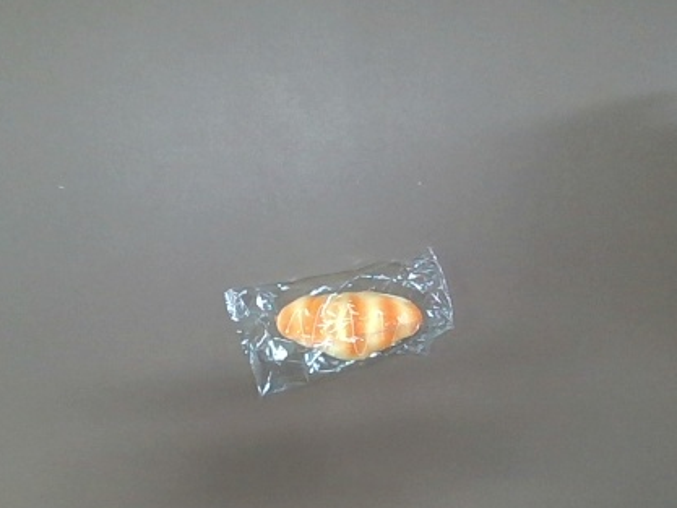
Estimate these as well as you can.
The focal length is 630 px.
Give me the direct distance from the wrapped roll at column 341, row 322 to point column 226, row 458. 17.6 cm
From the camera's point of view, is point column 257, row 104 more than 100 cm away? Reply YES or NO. NO
